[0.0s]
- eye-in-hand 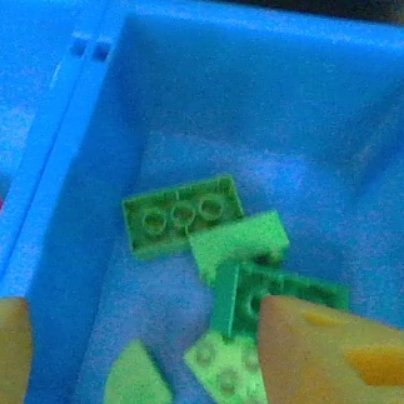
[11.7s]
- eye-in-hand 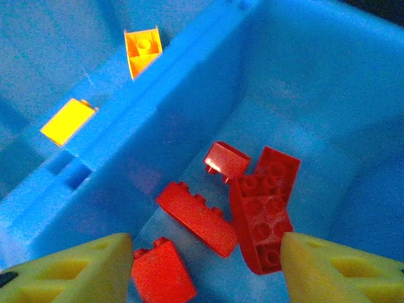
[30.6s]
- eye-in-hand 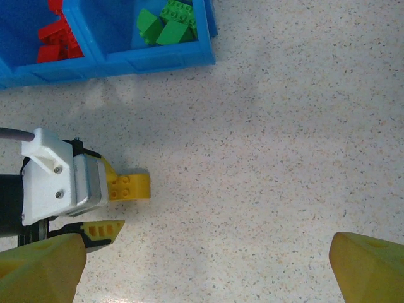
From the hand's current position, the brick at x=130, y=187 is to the left.
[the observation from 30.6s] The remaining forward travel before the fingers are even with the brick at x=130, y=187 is 7.7 inches.
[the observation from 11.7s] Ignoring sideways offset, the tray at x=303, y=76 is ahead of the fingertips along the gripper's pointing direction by 5.2 inches.
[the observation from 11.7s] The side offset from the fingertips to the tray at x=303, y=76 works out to 3.0 inches right.
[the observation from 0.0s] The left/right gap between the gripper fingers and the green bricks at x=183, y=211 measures 0.9 inches right.
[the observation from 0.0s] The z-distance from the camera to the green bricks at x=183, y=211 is 10.8 inches.
